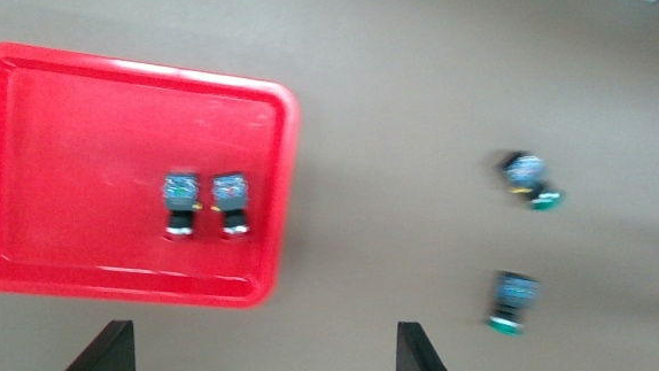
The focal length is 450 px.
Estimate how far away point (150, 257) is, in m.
0.52
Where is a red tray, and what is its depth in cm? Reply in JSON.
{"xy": [75, 137], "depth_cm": 48.7}
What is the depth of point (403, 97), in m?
0.54
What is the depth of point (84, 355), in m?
0.12
